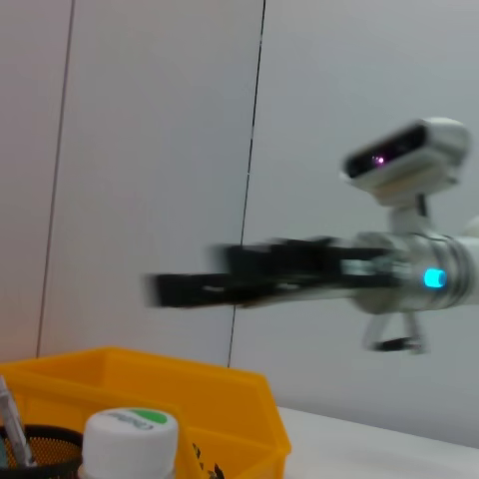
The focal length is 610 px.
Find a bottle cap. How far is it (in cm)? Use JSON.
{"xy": [129, 431], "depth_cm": 20.3}
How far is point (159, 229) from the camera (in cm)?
74.2
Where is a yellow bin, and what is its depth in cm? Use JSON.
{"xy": [150, 384], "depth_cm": 60.9}
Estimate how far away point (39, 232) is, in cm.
56.3
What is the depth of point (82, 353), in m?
0.604
